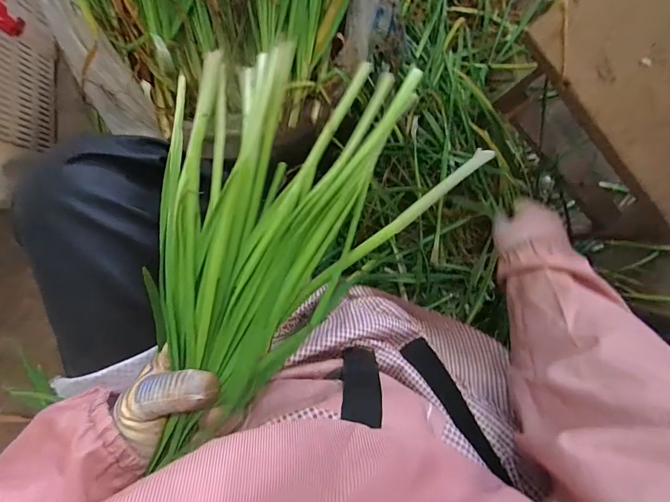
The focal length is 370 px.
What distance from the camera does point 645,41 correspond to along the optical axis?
1.177 feet

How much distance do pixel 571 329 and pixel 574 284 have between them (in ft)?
0.193

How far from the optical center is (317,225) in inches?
9.41

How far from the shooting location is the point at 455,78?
633 millimetres

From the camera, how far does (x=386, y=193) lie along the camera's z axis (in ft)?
2.018

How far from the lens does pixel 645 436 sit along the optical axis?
0.232 m

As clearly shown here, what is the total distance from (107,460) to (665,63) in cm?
56.9

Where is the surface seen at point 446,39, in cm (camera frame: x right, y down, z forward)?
(19.8, -37.7, 65.7)

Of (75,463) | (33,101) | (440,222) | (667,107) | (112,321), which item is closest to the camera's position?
(75,463)

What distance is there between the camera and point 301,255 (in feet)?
0.785

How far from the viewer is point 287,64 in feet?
0.758

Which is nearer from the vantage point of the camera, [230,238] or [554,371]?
[230,238]

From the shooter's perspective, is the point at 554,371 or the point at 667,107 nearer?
the point at 554,371

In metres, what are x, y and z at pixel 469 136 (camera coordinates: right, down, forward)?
(0.225, -0.191, 0.615)

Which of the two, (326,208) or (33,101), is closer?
(326,208)

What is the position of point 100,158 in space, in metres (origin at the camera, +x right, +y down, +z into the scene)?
(-0.174, -0.069, 0.273)

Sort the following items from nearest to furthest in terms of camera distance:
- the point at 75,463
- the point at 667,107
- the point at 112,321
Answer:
the point at 75,463 < the point at 112,321 < the point at 667,107

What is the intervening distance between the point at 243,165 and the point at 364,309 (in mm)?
250

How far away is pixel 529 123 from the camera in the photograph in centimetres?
55.0

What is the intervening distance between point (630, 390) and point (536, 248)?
177mm

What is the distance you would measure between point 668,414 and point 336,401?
0.220 m

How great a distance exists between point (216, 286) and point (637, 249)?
2.655 ft

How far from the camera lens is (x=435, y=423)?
0.320 m
